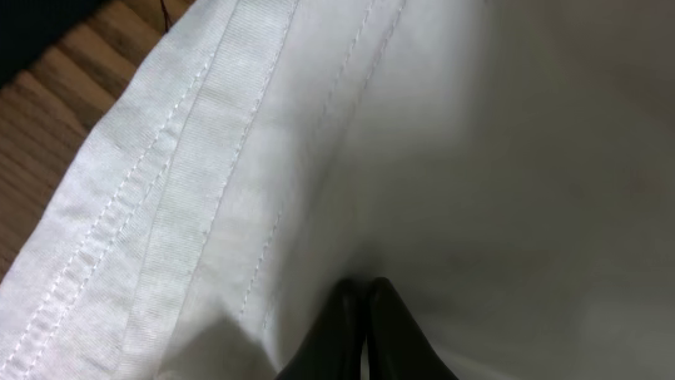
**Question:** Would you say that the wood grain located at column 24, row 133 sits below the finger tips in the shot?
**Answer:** No

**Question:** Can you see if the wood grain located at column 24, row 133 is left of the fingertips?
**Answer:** Yes

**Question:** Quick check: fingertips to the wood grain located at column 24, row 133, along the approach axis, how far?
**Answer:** 2.0 centimetres

